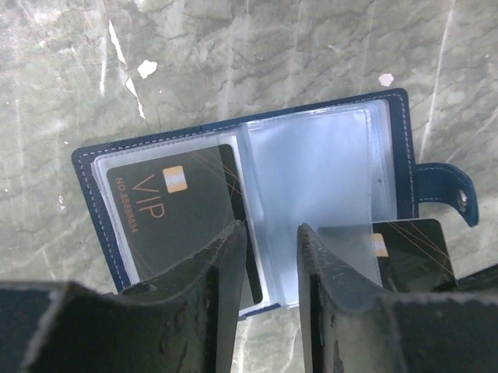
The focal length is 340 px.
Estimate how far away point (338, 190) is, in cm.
16.0
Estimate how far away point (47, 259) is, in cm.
16.2
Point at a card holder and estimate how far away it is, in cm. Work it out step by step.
Position in the image: (309, 163)
Opposite edges: (101, 243), (465, 174)
Span in the image = sqrt((465 - 101)^2 + (243 - 174)^2) = 370 px
Real span: about 17.0 cm
Depth = focal length * real span / span in the image = 340 * 17.0 / 370 = 15.6 cm
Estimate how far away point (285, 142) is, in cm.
15.5
